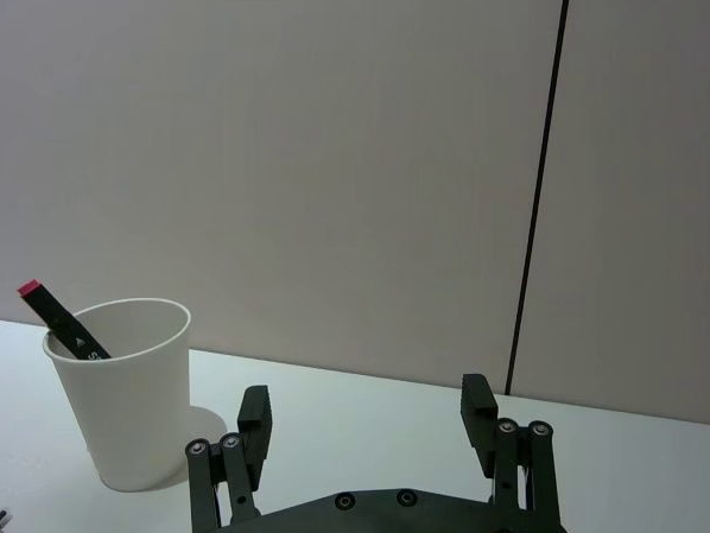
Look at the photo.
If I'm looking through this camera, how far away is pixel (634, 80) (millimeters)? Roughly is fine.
321 mm
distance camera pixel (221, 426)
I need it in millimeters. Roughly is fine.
394 mm
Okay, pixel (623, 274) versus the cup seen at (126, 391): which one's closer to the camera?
The cup seen at (126, 391)
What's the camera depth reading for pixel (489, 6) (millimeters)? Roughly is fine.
326 mm
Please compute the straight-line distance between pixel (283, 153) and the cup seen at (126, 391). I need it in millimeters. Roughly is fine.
224 mm
